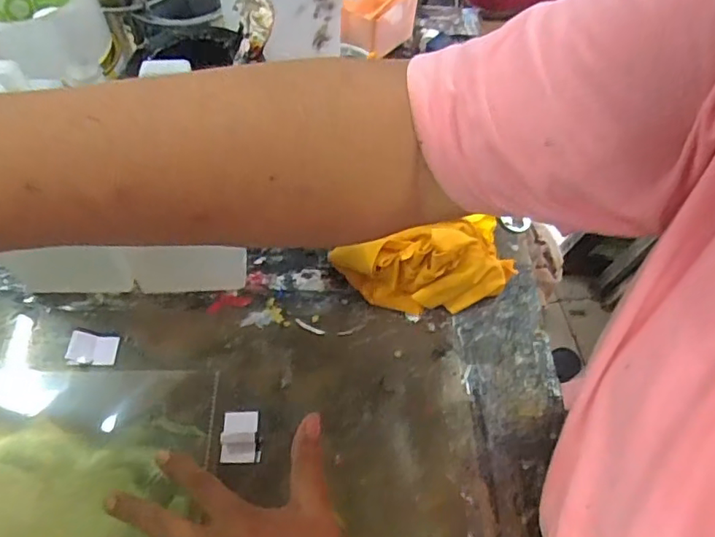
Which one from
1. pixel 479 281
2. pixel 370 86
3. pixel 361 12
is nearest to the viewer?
pixel 370 86

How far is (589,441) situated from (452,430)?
15.1 centimetres

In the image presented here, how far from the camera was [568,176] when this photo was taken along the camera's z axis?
25.0 cm

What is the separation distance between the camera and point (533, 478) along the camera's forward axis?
1.420ft

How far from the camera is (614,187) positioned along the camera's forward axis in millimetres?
250

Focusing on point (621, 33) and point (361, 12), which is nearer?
point (621, 33)

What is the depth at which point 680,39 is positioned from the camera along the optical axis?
0.213m

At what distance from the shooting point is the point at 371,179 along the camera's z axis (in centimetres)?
25.4

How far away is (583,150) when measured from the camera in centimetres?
23.9

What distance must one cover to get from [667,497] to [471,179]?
172mm

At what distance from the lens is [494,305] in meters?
0.512

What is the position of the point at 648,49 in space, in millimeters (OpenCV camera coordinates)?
(117, -88, 220)

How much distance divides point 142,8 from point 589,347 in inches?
50.86

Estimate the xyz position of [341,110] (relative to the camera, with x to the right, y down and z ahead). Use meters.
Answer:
(-0.007, -0.069, 0.238)

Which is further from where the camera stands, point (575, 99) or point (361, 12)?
point (361, 12)

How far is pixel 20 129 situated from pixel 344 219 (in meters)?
0.136

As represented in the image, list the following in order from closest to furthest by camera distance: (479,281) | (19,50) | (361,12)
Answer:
(19,50)
(479,281)
(361,12)

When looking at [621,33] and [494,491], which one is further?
[494,491]

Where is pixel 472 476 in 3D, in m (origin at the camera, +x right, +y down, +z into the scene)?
(0.090, 0.163, 0.429)

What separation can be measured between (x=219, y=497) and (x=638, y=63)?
1.187ft

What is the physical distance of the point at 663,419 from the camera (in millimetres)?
251

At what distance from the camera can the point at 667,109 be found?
0.221 m

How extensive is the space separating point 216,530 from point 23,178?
29.6 centimetres
